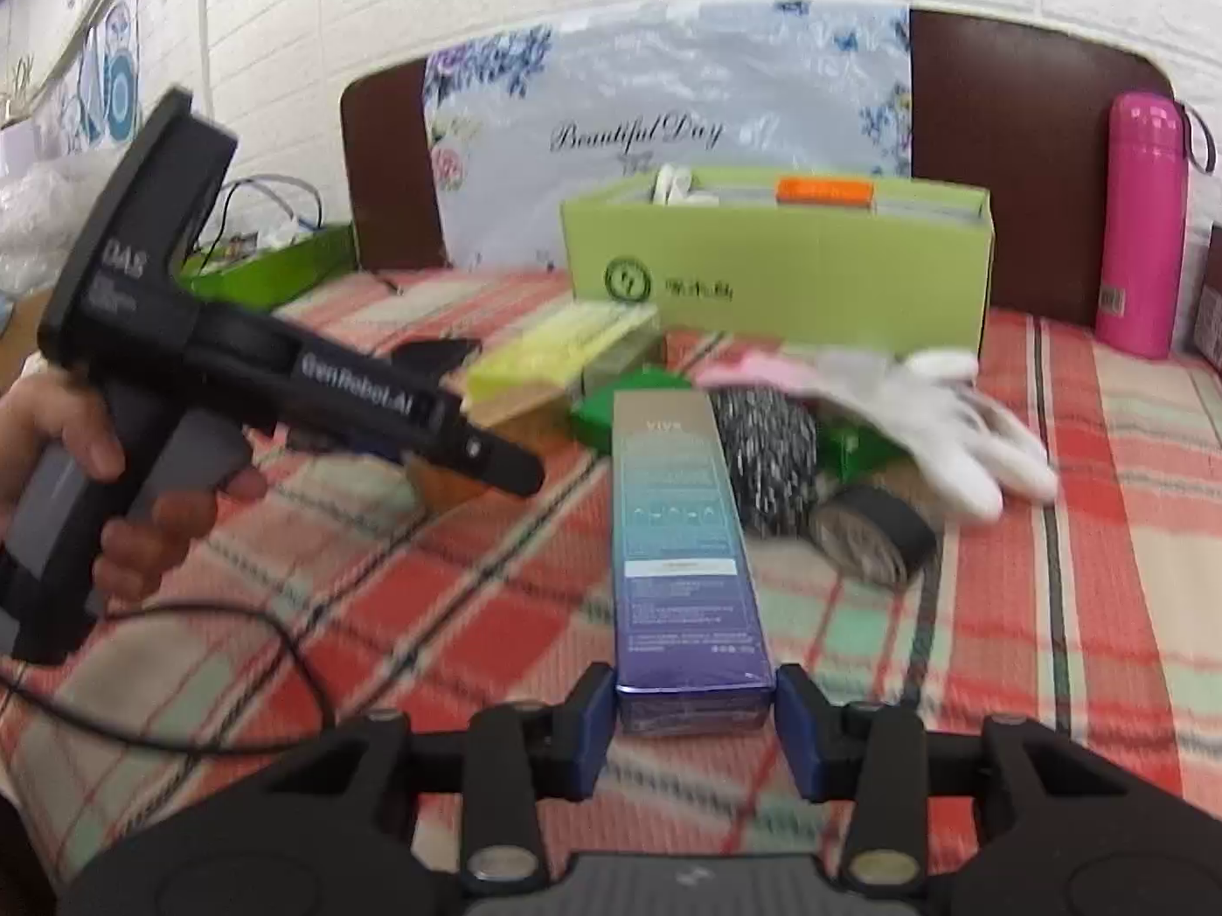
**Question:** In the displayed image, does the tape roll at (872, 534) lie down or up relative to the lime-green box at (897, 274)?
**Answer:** down

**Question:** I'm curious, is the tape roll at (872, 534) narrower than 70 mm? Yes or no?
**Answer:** Yes.

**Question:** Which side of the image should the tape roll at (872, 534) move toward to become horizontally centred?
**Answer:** left

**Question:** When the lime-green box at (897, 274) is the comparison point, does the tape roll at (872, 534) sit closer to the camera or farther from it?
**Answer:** closer

